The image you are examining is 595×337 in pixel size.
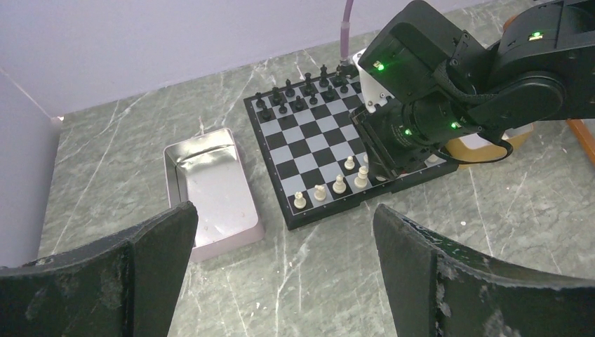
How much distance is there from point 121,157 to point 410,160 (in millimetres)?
501

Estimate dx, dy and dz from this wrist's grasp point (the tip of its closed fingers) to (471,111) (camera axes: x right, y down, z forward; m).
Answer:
(0.146, -0.064, 0.092)

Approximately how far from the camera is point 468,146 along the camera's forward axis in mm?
446

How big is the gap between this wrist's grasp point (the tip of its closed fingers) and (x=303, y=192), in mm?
318

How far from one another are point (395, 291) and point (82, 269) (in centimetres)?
10.1

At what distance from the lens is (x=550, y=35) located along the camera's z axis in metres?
0.199

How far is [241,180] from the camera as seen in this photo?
50.3 cm

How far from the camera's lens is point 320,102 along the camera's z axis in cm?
56.8

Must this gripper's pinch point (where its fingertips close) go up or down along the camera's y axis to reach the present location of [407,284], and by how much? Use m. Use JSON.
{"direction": "down", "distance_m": 0.021}

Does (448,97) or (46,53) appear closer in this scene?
(448,97)

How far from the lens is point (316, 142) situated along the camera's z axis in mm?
517

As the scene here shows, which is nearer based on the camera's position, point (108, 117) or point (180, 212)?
point (180, 212)

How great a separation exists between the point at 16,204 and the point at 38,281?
0.589m

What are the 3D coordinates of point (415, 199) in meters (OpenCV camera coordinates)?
(0.182, 0.044, 0.461)

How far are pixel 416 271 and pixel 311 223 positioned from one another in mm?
361

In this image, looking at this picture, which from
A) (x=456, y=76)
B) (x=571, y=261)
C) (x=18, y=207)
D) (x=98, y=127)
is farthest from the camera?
(x=98, y=127)

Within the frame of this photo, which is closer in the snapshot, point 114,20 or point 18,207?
point 18,207

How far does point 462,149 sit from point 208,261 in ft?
1.350

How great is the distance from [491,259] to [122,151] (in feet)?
2.028

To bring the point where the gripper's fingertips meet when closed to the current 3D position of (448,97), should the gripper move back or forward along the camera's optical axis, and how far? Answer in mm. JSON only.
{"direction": "forward", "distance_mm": 108}

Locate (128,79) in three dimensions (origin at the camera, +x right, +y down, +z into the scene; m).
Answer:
(-0.355, -0.191, 0.632)

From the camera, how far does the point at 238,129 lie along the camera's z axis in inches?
22.43

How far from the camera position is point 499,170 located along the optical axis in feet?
1.562

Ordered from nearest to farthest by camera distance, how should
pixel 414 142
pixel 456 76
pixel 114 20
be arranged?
pixel 456 76, pixel 414 142, pixel 114 20

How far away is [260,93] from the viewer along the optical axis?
569 mm

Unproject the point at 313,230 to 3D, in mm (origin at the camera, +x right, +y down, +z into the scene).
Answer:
(25, 89, 448)

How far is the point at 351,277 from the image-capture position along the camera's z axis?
0.406m
